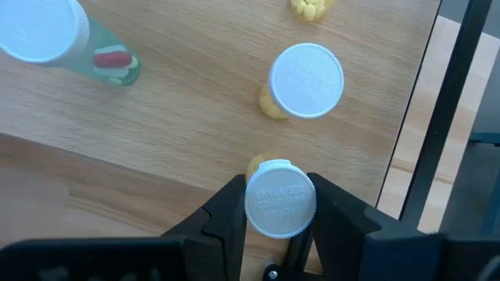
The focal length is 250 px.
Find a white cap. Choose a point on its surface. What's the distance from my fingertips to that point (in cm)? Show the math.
Where the fingertips would meet: at (279, 183), depth ≈ 10.9 cm
White cap: at (306, 75), depth ≈ 8.8 cm
Ahead = object depth - fingertip depth = 8.8 - 10.9 = -2.1 cm
Right of the fingertips ≈ 0.7 cm
Down from the fingertips ≈ -4.1 cm
Distance = √(ahead² + right² + down²) = √((-2.1)² + 0.7² + (-4.1)²) = 4.7 cm
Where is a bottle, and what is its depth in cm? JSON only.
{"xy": [52, 36], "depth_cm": 7.9}
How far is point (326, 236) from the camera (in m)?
0.080
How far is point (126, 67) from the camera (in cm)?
13.0
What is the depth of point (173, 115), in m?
0.144
